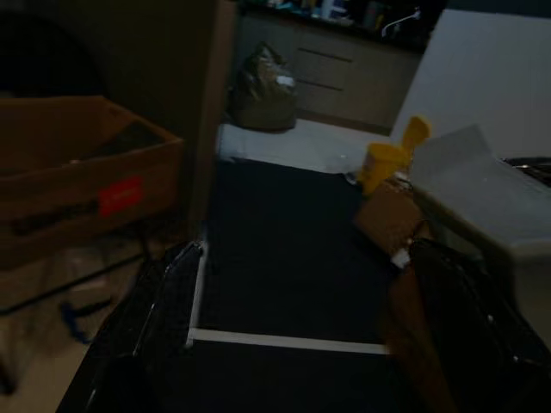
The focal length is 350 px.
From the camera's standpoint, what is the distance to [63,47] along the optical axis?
0.896 m

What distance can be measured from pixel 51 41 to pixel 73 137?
0.801ft

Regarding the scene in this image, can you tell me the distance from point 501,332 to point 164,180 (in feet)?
2.629

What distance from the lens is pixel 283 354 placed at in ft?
3.203

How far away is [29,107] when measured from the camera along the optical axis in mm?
804

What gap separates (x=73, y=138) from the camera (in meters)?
0.891

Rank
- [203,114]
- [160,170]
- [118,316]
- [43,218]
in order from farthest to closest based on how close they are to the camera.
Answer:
1. [203,114]
2. [160,170]
3. [43,218]
4. [118,316]

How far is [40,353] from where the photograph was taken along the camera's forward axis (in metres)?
0.869

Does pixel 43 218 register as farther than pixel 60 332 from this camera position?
No

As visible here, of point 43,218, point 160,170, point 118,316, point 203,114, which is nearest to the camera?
point 118,316

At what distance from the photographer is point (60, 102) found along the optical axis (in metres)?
0.844

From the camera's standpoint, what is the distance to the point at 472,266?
85mm

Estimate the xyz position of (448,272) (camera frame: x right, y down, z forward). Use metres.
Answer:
(0.041, 0.017, 0.085)

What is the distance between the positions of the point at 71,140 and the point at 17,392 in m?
0.602

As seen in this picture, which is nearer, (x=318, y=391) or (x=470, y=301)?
(x=470, y=301)

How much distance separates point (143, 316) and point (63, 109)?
3.152ft

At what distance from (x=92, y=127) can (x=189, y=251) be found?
96.8 centimetres

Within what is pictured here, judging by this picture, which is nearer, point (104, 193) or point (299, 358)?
point (104, 193)

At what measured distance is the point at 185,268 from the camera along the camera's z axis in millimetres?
95

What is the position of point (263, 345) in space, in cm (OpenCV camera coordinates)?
(-4.5, 40.2, 98.9)

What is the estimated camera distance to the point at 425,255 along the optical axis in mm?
101

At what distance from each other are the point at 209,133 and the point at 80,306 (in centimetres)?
63.3

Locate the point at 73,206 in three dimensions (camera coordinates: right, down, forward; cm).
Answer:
(-37.3, 0.6, 63.0)
